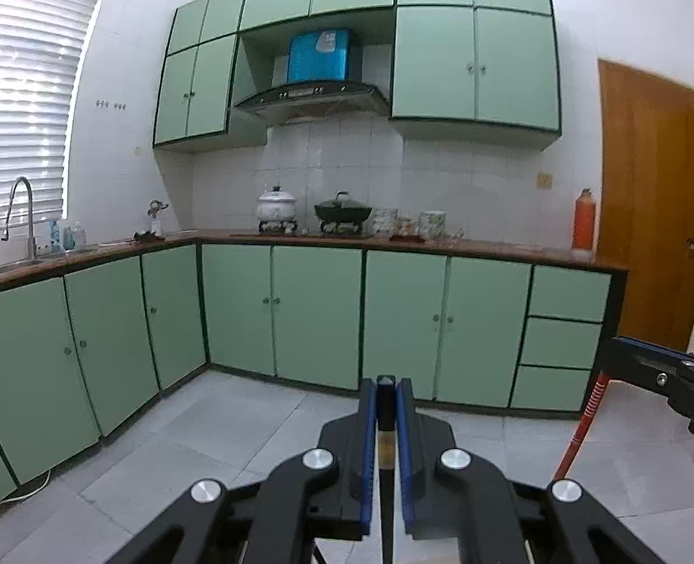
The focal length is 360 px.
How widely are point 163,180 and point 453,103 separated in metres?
1.879

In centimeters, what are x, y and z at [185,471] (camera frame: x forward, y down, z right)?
(113.7, 70.4, -63.7)

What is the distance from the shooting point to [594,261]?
134.3 cm

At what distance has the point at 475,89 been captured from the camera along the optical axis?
138.8cm

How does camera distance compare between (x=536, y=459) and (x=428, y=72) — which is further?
(x=428, y=72)

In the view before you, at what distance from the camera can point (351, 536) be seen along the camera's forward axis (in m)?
0.063

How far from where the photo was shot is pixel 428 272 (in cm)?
152.1

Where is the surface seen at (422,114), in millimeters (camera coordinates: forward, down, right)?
(1489, -765, 326)

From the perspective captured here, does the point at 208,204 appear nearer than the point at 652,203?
No

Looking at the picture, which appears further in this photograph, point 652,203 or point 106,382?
point 652,203

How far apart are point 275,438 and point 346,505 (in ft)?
4.955

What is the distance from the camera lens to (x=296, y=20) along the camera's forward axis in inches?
62.25

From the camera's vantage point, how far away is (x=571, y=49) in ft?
5.003

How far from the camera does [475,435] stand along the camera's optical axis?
1409 mm

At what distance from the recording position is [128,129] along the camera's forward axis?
1.787 meters

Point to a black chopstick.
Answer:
[386, 535]

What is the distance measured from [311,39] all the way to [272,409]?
200.5 cm

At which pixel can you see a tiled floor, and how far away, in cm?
(196,447), 130.1 cm

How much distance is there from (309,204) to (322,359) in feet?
3.233
